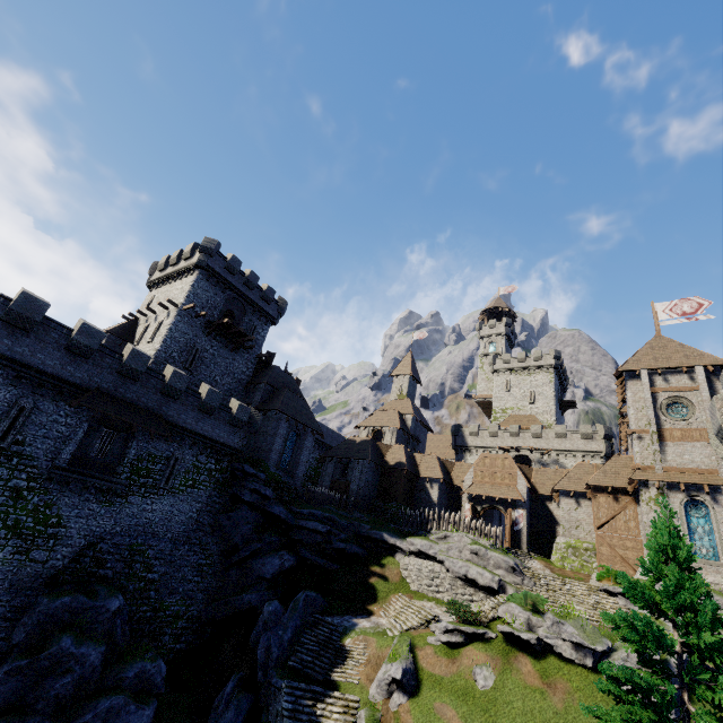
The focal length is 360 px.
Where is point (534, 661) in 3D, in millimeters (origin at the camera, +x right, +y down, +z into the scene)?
(9159, 15842, 19094)

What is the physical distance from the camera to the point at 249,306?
39500 mm

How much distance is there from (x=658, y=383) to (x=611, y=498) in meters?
10.0

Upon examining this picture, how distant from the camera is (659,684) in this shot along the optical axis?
9898mm

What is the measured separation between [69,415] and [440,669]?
1000 inches

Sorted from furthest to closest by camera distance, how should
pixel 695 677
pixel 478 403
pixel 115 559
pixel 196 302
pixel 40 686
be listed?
pixel 478 403 → pixel 196 302 → pixel 115 559 → pixel 40 686 → pixel 695 677

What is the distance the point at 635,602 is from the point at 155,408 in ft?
87.5

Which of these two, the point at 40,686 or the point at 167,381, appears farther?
the point at 167,381

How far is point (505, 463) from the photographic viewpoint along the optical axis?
3816cm

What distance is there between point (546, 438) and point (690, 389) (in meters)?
24.7

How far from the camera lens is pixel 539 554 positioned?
34.8 m

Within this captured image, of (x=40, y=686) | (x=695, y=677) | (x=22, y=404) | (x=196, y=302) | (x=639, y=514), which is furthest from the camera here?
(x=196, y=302)

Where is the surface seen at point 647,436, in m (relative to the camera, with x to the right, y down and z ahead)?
(22.11, 5.80, 27.91)

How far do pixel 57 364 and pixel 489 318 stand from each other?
74.2 meters

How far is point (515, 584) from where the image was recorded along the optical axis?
88.5ft

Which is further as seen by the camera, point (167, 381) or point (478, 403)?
point (478, 403)

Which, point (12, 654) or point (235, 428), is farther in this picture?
point (235, 428)

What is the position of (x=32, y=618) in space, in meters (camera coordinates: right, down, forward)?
(-16.00, 12.49, 17.56)

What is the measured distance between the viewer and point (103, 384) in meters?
22.3

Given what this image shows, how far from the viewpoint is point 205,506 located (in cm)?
2733

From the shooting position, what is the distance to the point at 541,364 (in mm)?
61375

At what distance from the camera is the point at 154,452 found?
2478 centimetres

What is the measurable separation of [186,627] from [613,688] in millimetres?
25404
